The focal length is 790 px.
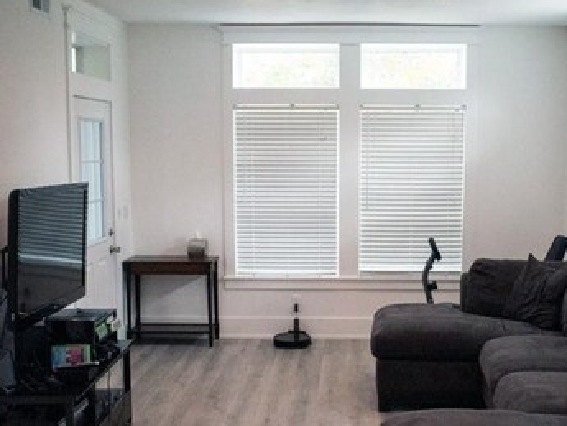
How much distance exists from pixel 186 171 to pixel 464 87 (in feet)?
8.19

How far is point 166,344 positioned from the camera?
6.80 meters

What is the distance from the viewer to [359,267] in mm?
6938

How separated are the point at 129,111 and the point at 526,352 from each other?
413 centimetres

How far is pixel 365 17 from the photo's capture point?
6.31m

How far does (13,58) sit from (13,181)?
697 millimetres

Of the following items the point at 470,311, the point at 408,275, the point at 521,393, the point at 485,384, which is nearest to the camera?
the point at 521,393

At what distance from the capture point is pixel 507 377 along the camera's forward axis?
3942 millimetres

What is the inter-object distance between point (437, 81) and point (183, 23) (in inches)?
87.1

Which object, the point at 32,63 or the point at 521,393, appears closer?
the point at 521,393

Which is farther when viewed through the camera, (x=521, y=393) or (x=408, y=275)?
(x=408, y=275)

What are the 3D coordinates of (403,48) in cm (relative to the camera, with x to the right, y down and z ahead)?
(103, -141, 683)

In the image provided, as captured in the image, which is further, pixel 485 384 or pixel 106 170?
pixel 106 170

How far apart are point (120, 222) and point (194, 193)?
702mm

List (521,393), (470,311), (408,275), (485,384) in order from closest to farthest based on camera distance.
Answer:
(521,393) → (485,384) → (470,311) → (408,275)

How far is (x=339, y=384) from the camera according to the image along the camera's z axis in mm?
5570

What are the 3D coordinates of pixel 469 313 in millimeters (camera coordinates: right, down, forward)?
(1289, 696, 5409)

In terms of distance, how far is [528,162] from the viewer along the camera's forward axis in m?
6.74

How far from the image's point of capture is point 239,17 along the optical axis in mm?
6425

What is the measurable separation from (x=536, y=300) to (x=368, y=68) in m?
2.67

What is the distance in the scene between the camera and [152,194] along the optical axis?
7022 mm

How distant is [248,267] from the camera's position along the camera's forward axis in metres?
7.04

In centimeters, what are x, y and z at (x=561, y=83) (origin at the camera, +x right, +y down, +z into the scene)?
(238, -111, 669)
